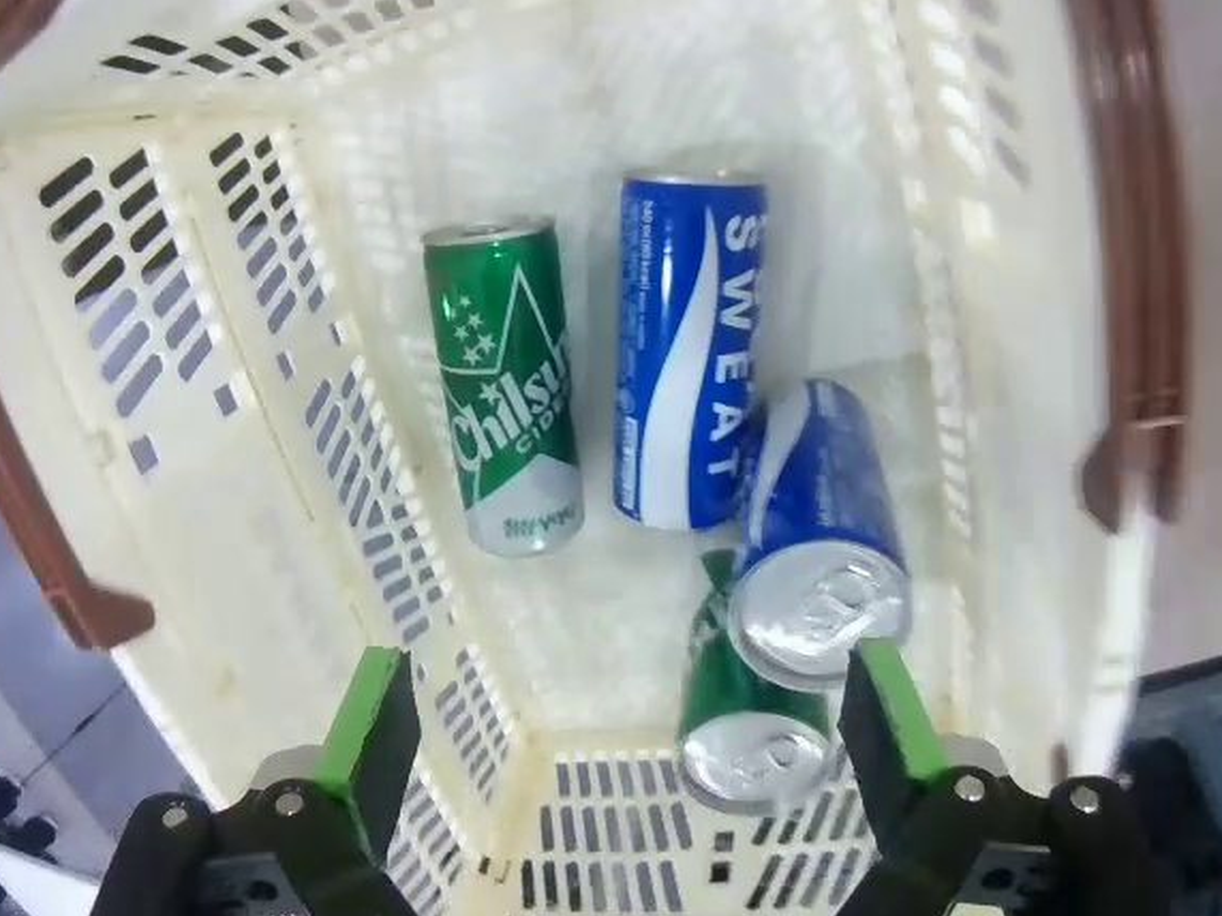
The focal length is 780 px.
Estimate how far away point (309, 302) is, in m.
0.296
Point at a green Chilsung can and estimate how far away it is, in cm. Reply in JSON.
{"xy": [499, 411], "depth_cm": 28.8}
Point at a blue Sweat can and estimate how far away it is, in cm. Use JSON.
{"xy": [690, 345], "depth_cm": 25.9}
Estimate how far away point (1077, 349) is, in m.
0.116
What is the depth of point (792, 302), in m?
0.295
